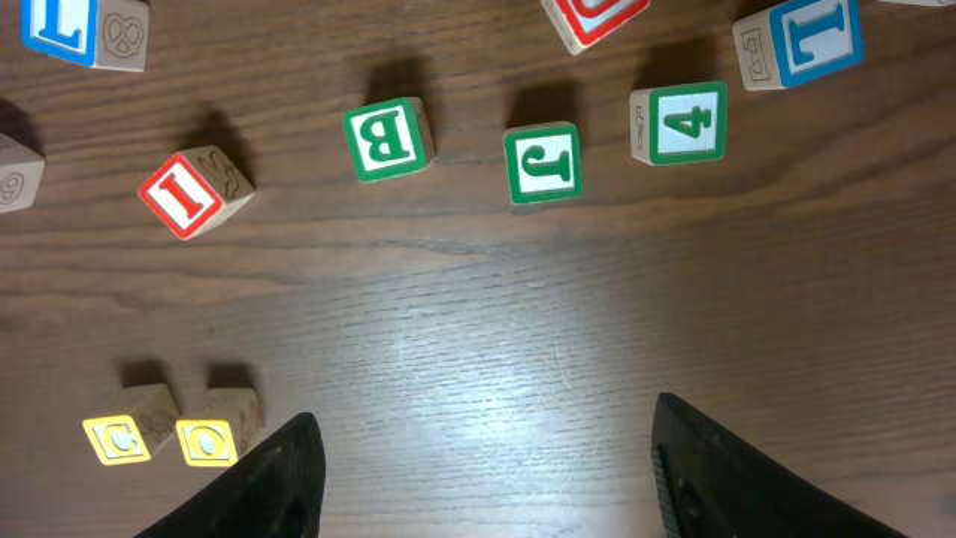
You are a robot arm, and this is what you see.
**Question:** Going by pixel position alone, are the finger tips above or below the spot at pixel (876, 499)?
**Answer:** In the camera image, the finger tips are above the spot at pixel (876, 499).

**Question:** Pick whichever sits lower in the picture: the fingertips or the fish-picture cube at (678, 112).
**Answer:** In the picture, the fingertips appear lower than the fish-picture cube at (678, 112).

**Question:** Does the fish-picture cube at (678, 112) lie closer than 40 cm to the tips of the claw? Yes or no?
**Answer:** yes

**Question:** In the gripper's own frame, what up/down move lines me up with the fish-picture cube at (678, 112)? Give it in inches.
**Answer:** The up/down offset of the fish-picture cube at (678, 112) from the tool axis, in the tool frame, is 1.9 in up.

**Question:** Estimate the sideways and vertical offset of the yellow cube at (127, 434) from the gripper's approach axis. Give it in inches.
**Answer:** Aligning the claw with the yellow cube at (127, 434) in the gripper's frame takes 7.3 in to the left and 4.6 in down.

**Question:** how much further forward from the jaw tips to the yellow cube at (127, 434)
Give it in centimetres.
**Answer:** 12.4 cm in the pointing direction.

